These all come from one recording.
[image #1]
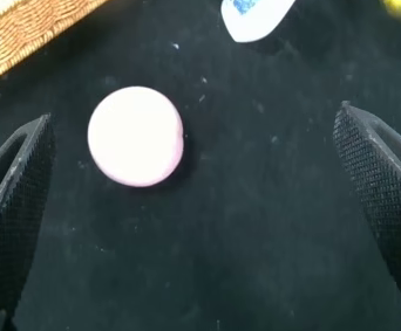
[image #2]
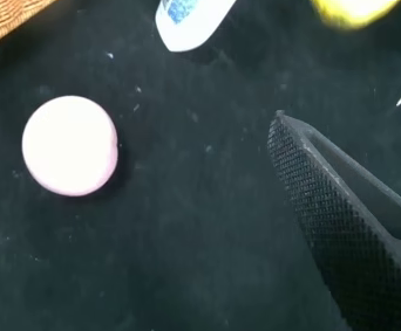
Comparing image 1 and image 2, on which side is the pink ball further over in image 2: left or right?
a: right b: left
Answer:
b
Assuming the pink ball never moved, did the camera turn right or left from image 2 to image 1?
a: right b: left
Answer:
b
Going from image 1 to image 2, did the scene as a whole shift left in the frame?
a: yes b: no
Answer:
a
